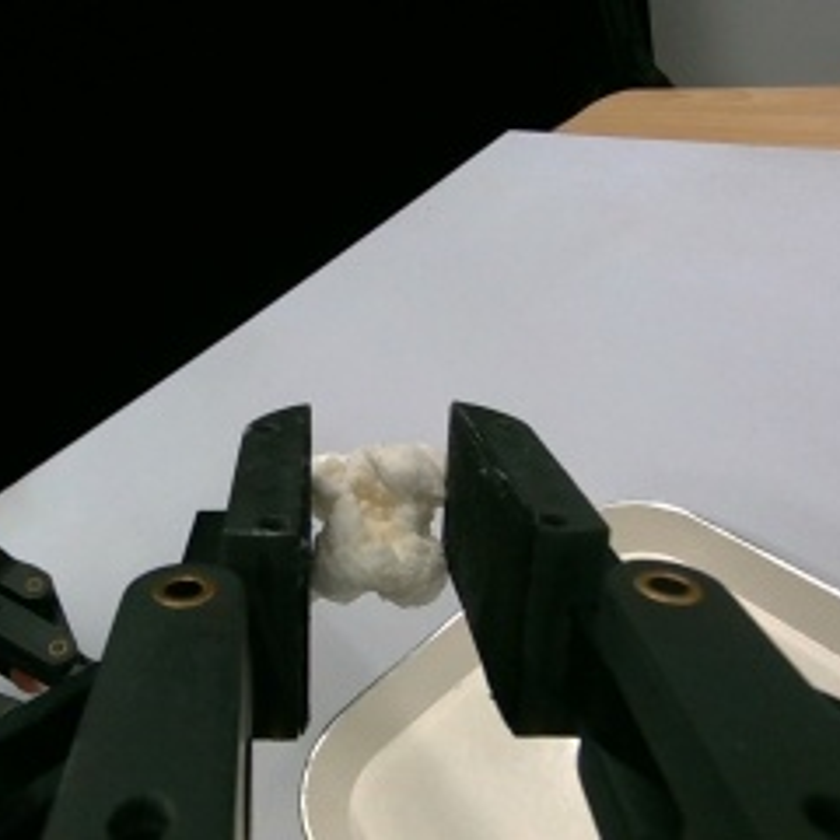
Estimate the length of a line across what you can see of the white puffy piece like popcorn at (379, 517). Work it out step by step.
True span: about 1.8 cm
Edges: (379, 446), (379, 596)
Span in pixels = 596 - 446 = 150 px
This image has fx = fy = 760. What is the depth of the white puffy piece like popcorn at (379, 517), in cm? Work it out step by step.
Depth = focal length * true span / span in pixels = 760 * 1.8 / 150 = 9.1 cm
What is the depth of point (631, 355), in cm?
32.8
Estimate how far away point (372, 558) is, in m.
0.085
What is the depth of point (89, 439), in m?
0.511
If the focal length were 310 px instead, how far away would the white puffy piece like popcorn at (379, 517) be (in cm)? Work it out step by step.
Depth = focal length * true span / span in pixels = 310 * 1.8 / 150 = 3.7 cm
